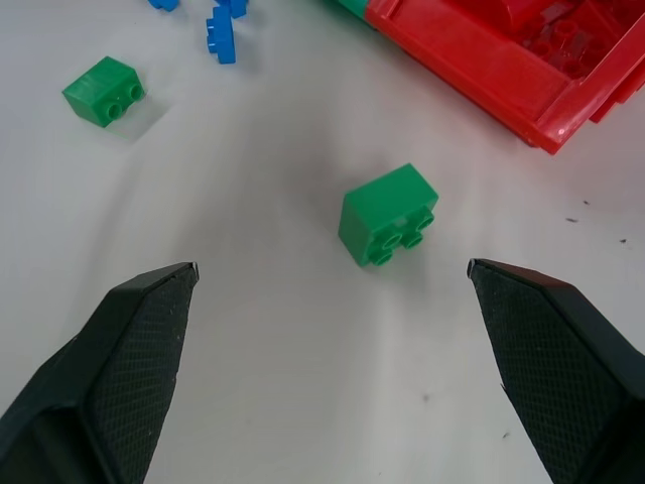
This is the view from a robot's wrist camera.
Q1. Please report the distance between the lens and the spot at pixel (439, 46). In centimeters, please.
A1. 19.6 cm

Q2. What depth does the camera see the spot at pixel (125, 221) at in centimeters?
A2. 17.9 cm

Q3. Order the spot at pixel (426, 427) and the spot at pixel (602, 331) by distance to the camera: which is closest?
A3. The spot at pixel (602, 331)

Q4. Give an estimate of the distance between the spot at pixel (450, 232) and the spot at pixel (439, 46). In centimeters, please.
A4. 9.4 cm

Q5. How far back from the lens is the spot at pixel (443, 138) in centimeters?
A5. 20.5 cm

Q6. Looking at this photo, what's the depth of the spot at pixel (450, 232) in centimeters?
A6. 17.8 cm

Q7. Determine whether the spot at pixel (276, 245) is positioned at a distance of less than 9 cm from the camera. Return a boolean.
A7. False

